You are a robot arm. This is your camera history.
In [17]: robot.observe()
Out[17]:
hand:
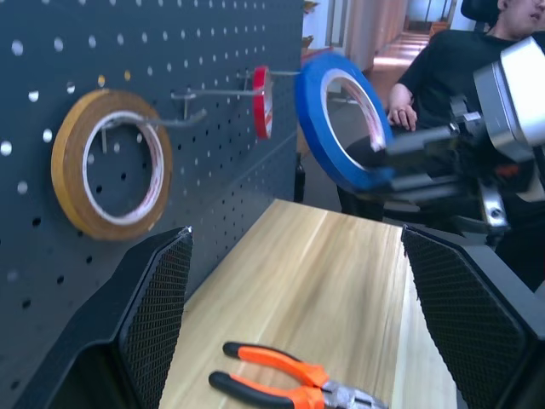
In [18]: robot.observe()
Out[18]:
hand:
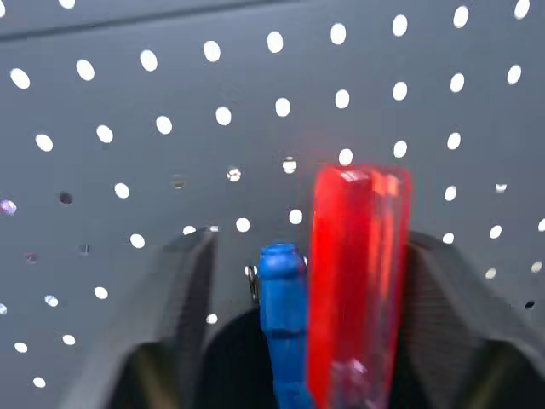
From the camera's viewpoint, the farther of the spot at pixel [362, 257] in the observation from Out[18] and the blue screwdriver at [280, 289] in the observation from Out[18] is the blue screwdriver at [280, 289] in the observation from Out[18].
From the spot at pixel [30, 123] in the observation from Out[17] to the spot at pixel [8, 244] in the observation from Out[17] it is 2.6 inches.
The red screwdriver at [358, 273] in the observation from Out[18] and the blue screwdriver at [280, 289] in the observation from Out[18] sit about 2.0 inches from each other.
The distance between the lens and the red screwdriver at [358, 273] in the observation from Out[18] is 2.9 inches.
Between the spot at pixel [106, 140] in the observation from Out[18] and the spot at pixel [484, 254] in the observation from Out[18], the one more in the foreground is the spot at pixel [106, 140] in the observation from Out[18].
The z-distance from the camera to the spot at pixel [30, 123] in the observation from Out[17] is 6.9 inches.
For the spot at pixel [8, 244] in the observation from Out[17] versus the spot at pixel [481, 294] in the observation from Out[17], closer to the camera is the spot at pixel [481, 294] in the observation from Out[17].
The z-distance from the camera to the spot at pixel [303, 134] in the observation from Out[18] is 4.9 inches.
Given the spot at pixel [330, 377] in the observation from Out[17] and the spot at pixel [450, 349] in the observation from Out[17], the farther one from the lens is the spot at pixel [330, 377] in the observation from Out[17].
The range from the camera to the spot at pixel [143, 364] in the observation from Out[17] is 2.6 inches.
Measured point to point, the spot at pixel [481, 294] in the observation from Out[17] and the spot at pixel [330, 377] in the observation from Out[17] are 11.3 inches apart.
